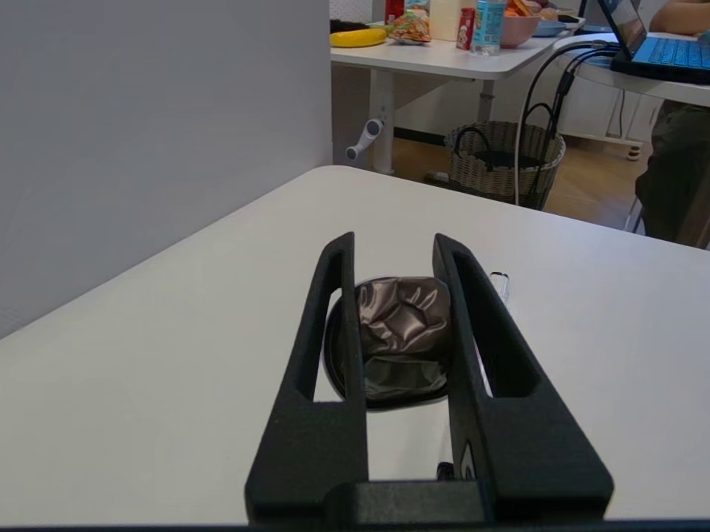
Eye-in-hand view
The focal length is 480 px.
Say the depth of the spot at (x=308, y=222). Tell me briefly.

Maybe 16.1 inches.

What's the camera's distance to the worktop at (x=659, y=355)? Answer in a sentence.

It's 10.4 inches away.

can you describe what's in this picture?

a black two-finger gripper is over a white table with a shiny brownish-grey item between its fingers, and behind it are another table with snacks and drinks, a woven basket and someone near a laptop.

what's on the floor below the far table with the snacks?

a woven basket

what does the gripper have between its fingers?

a shiny brownish-grey fabric-like item

